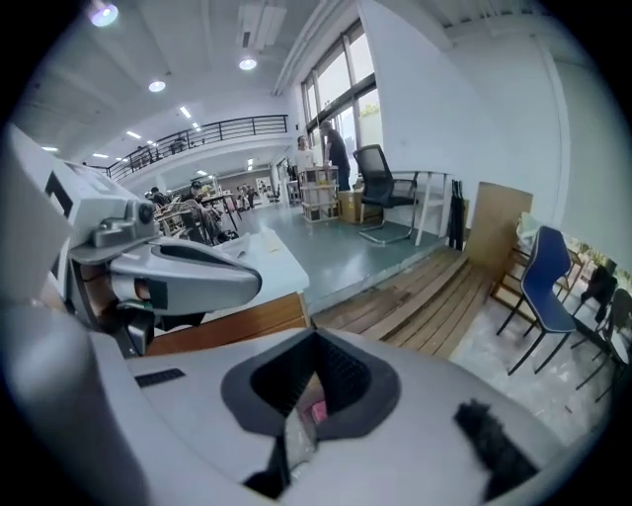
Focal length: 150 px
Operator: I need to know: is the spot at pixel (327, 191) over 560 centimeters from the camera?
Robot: No.
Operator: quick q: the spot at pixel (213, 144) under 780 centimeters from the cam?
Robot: Yes.
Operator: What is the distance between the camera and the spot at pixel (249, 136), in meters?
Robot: 4.129
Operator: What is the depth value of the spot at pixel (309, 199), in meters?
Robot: 2.336
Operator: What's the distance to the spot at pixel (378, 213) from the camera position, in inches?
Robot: 90.8
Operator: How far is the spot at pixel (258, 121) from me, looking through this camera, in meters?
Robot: 4.125
